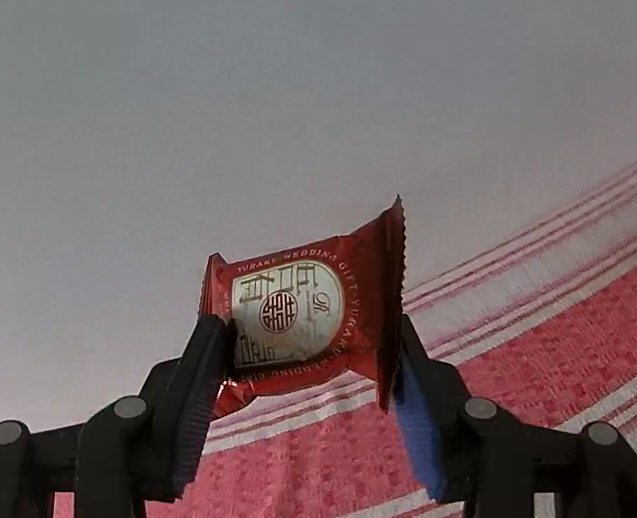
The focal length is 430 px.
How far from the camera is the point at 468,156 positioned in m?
0.260

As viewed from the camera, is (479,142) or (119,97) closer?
(119,97)

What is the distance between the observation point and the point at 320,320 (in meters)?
0.105

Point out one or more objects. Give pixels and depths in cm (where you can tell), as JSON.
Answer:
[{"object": "red snack packet", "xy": [311, 313], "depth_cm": 10.6}, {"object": "cloth", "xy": [611, 348]}]

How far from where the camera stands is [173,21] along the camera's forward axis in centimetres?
19.1

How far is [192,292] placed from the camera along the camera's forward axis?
0.286 m

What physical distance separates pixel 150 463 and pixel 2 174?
0.803 feet

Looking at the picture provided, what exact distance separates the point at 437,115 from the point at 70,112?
0.714 ft

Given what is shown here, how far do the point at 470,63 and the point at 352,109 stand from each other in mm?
79

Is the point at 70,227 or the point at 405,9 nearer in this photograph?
the point at 405,9

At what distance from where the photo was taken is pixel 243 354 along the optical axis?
4.25 inches

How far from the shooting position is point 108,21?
0.184 metres

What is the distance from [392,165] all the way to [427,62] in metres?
0.066

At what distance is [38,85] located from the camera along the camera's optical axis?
0.194 meters

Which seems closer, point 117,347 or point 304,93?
point 304,93

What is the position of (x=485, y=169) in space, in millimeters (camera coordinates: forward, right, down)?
(266, 111, -57)

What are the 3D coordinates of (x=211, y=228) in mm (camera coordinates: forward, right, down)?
(262, -66, -18)

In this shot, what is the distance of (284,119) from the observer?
0.231 metres
